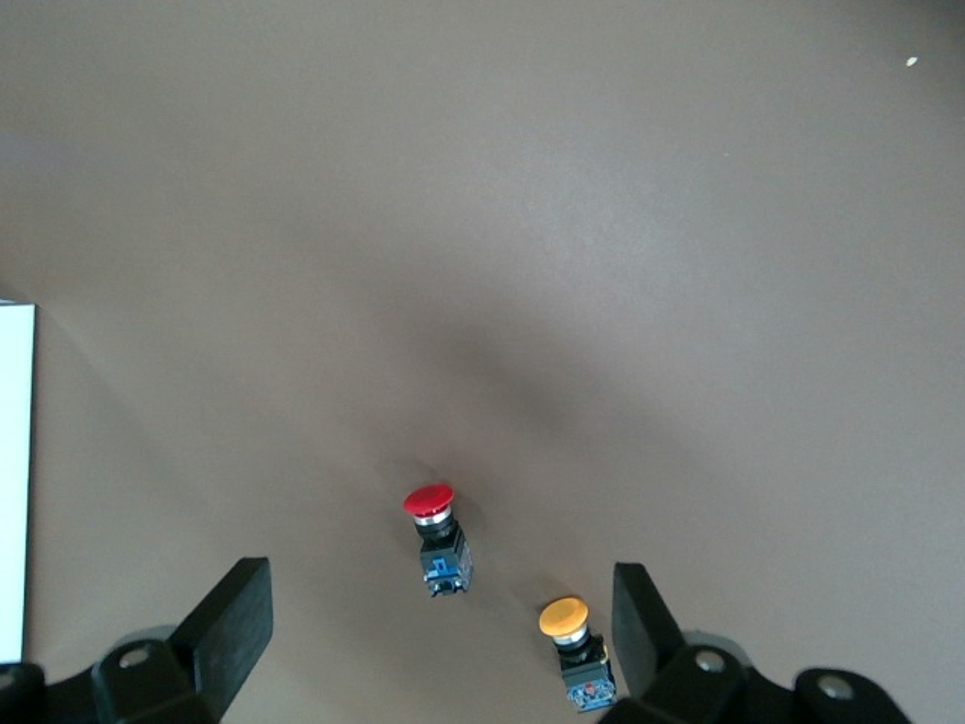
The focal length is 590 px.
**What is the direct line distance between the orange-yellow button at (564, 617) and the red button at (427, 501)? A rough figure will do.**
Around 5 inches.

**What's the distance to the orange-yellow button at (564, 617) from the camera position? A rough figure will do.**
Around 17 inches.

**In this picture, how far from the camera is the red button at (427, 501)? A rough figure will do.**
Around 17 inches.

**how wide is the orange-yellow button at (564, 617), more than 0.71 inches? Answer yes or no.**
Yes.

